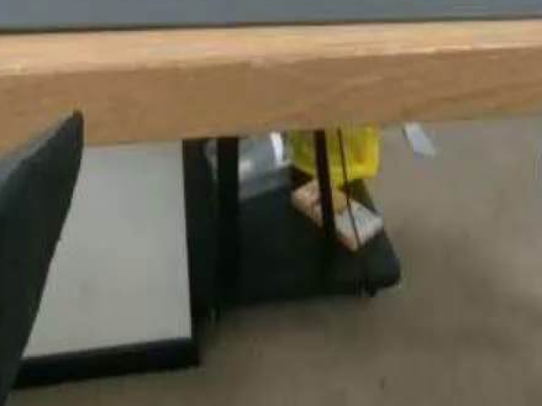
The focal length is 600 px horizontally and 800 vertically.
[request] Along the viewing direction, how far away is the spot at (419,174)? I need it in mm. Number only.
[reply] 1639
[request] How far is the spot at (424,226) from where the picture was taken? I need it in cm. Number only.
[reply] 147.9
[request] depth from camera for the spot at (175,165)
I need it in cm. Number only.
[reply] 99.0
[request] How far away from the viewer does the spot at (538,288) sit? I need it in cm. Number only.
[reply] 133.5
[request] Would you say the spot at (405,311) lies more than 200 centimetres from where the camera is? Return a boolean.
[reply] false
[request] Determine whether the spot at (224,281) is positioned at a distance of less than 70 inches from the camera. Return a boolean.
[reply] true
